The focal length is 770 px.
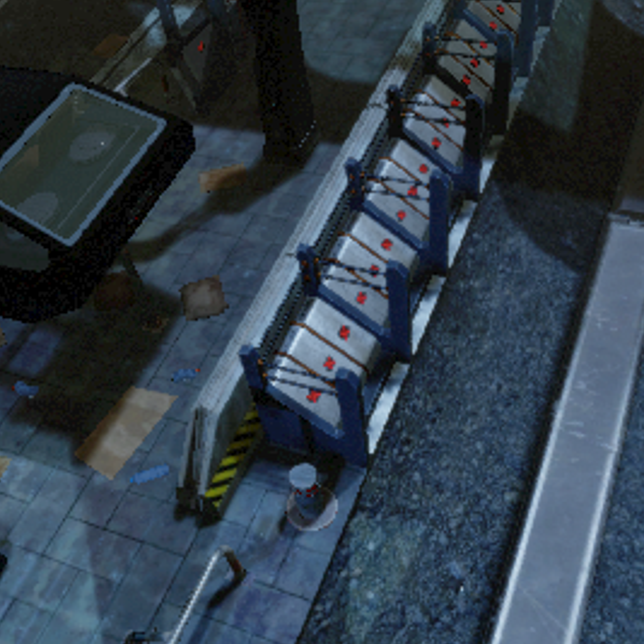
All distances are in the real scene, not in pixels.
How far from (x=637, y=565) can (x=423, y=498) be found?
206 centimetres

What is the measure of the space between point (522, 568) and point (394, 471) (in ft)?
4.71

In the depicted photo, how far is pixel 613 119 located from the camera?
11.2 m

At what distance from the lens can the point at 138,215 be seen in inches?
273

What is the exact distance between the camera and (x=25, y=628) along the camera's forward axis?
20.1ft

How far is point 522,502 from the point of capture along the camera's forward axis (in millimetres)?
7371

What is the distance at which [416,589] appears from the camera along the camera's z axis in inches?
267

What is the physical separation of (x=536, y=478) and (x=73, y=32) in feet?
33.2

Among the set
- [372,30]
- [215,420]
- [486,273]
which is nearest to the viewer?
[215,420]

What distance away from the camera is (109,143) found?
7.15m

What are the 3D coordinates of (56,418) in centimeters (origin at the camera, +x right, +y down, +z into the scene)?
(-265, 100, 759)

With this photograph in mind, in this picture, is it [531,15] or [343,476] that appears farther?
[531,15]

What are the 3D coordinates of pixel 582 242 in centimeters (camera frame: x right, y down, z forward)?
(319, -90, 974)

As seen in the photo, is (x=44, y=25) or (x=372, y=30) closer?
(x=372, y=30)

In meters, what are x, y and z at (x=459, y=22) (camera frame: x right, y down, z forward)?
(1.67, -3.57, 10.02)

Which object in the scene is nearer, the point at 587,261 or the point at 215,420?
the point at 215,420

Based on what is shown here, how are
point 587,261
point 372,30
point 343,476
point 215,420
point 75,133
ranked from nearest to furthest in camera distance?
1. point 215,420
2. point 343,476
3. point 75,133
4. point 587,261
5. point 372,30

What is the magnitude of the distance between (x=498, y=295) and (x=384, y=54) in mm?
4207

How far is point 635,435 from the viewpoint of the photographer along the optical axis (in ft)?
26.0

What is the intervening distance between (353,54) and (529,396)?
5.66 metres

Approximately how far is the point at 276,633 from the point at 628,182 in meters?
6.65

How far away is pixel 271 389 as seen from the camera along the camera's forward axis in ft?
21.3

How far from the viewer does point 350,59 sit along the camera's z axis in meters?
11.2
